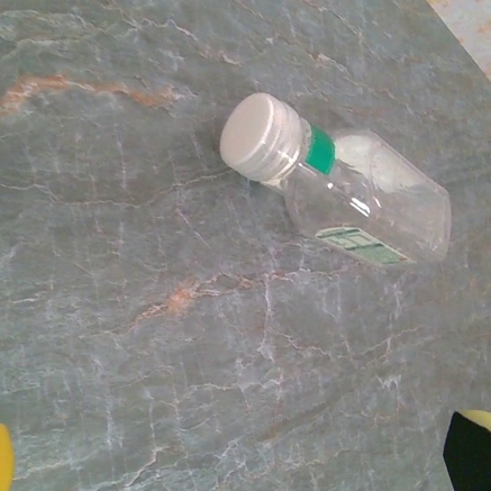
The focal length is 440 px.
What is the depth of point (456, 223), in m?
0.44
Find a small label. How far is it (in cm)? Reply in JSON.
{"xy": [347, 238], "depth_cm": 26.4}
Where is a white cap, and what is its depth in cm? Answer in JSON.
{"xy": [261, 143], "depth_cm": 20.6}
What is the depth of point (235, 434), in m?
0.24
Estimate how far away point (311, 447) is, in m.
0.28
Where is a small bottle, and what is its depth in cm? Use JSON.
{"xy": [355, 197], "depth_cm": 23.4}
